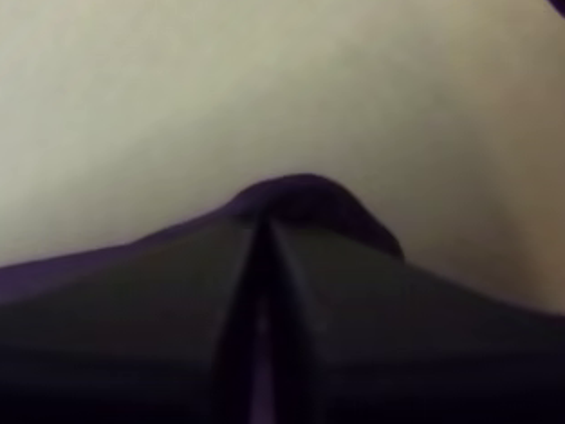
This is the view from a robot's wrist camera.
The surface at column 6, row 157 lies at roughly 310 millimeters from the camera.
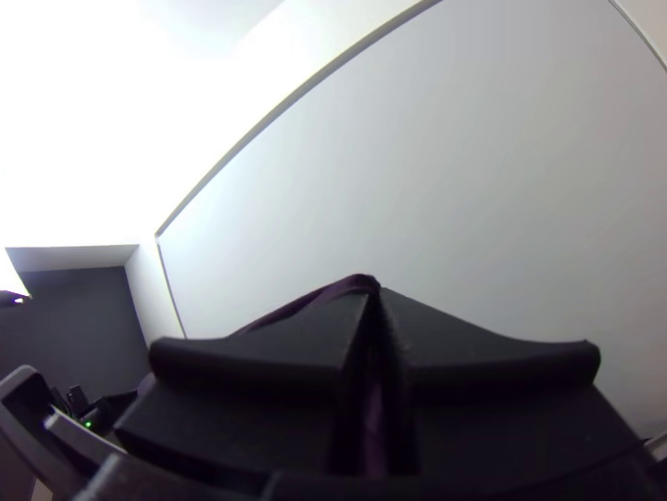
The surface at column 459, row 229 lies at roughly 648 millimeters from the camera.
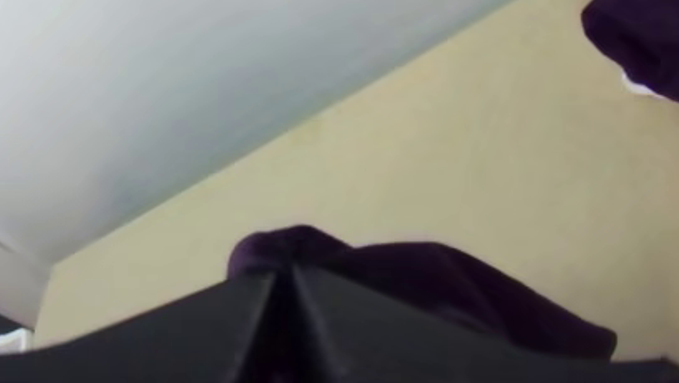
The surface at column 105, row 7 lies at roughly 625 millimeters from the camera.
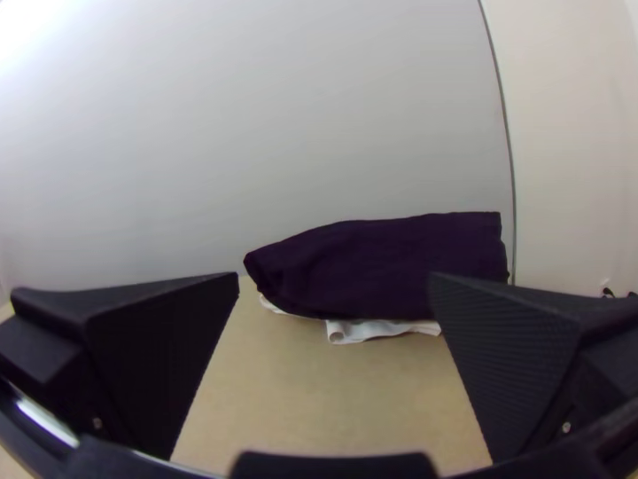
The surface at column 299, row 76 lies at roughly 590 millimeters from the camera.
